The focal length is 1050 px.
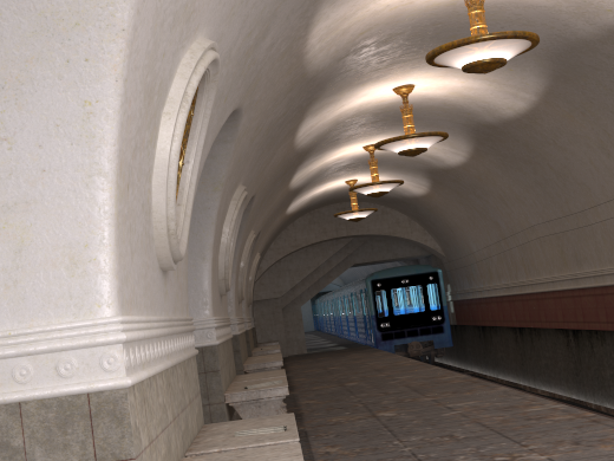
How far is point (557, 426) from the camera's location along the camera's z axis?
842 cm

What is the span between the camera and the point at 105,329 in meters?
3.78

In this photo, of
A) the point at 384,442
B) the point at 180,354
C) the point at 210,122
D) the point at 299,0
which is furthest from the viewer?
the point at 384,442

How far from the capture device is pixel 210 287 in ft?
32.2

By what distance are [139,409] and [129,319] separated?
360 millimetres

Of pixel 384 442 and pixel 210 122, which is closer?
pixel 210 122

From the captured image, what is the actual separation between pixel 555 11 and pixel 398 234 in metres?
18.1

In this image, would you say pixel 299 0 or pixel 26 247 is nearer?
pixel 26 247

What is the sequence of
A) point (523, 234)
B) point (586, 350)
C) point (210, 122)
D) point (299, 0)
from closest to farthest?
point (210, 122)
point (299, 0)
point (586, 350)
point (523, 234)

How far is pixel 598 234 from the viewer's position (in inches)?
621

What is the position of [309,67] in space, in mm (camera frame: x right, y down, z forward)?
(28, -1602, 10361)

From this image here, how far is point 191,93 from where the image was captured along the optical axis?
505cm

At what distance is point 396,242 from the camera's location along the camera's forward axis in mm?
31028

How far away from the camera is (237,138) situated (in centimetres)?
921

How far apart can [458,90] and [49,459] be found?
1155 cm

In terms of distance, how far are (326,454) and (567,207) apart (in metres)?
9.32

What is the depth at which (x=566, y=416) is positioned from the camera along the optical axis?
893 centimetres

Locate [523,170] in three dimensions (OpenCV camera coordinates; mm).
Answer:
(3549, -976, 17316)

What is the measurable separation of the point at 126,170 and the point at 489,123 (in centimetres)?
1246

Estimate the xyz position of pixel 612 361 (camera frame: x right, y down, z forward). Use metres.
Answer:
(4.74, 2.03, 16.43)

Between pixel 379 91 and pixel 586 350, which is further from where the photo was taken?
pixel 586 350

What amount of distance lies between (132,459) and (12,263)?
0.84m

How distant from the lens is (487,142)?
56.3 ft
